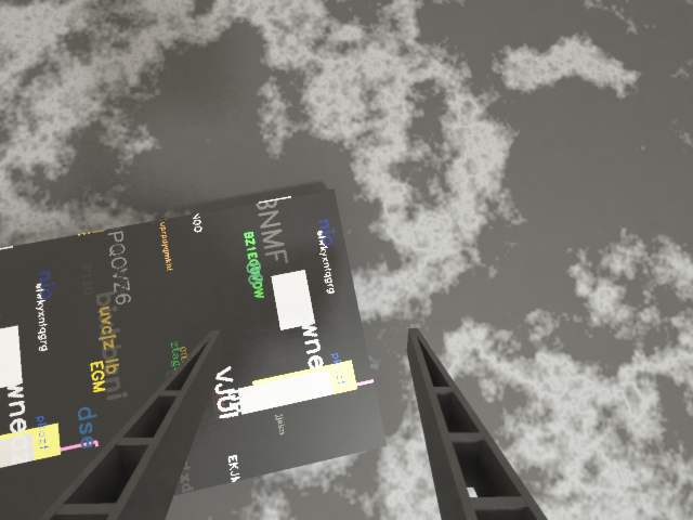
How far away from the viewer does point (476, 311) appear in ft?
0.816

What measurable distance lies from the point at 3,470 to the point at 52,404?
1.52 inches

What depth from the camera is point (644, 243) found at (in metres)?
0.261

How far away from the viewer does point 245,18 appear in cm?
27.3

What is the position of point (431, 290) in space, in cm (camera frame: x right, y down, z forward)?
(5.6, 2.0, 24.9)

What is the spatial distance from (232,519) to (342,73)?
11.62 inches

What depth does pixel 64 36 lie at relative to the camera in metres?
0.265

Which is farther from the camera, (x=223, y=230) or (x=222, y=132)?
(x=222, y=132)

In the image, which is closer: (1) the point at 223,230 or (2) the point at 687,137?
(1) the point at 223,230

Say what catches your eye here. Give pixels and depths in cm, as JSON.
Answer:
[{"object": "book", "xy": [152, 313], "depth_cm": 21.4}]

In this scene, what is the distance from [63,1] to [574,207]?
15.17 inches

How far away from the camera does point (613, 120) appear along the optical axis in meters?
0.275

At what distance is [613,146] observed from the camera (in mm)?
271

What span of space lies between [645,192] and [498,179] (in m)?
0.105

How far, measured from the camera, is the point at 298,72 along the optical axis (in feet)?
0.882

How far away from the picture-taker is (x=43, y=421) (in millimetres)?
203

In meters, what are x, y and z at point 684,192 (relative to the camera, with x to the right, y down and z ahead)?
(0.238, -0.048, 0.269)

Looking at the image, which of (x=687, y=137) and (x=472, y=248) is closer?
(x=472, y=248)
